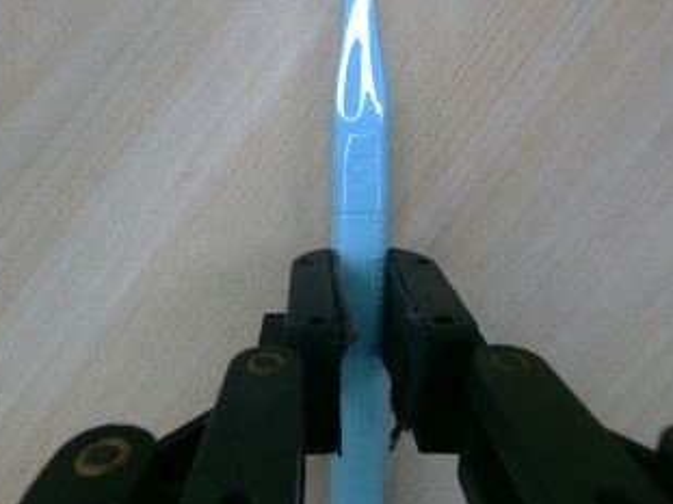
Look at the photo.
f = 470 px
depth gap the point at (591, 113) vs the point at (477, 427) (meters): 0.047
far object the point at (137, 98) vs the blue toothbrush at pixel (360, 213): point at (137, 98)
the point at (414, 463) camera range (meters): 0.121
